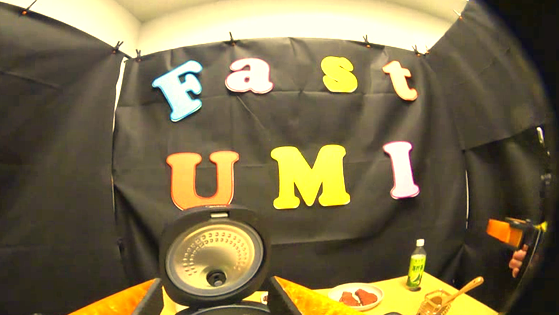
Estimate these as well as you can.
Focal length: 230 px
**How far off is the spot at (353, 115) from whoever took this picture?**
107.4 centimeters

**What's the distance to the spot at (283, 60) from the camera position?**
108.7 centimeters

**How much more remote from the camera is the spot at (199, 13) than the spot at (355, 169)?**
57.6 centimeters

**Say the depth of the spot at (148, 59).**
101.8 centimeters

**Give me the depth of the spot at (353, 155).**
104.3 centimeters

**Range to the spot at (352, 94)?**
108.8 centimeters

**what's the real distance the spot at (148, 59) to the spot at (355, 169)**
125.9 centimeters

